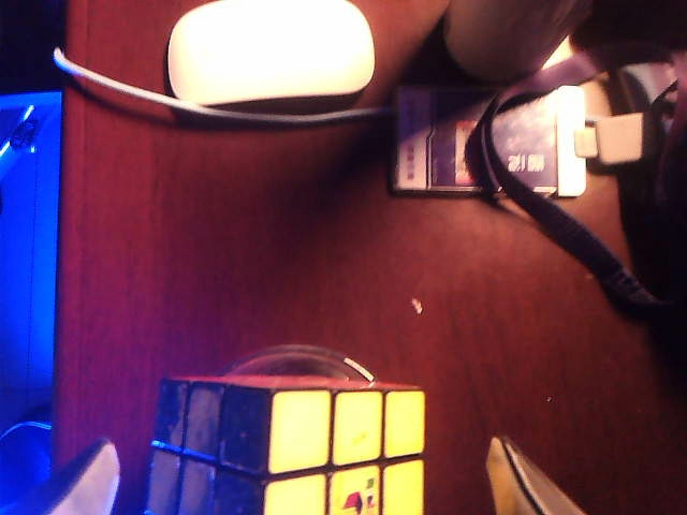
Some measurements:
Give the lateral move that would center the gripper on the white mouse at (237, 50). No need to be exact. 2 in to the left.
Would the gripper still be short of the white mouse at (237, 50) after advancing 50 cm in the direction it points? Nope.
